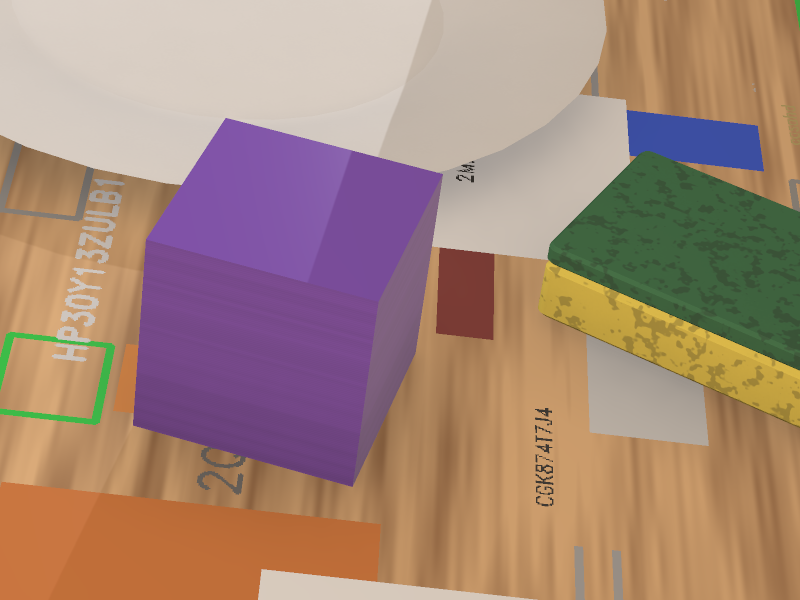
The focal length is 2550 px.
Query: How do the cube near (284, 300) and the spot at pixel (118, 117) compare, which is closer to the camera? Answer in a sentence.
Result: Comparing the cube near (284, 300) and the spot at pixel (118, 117), the smaller distance from the camera belongs to the cube near (284, 300).
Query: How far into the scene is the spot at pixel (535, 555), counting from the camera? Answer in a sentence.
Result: From where the picture was taken, the spot at pixel (535, 555) is about 0.648 m away.
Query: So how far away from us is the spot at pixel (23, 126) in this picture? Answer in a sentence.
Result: The spot at pixel (23, 126) sits 0.751 m from the camera.
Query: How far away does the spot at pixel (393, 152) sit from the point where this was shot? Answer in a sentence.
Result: The distance between the lens and the spot at pixel (393, 152) is 0.764 m.
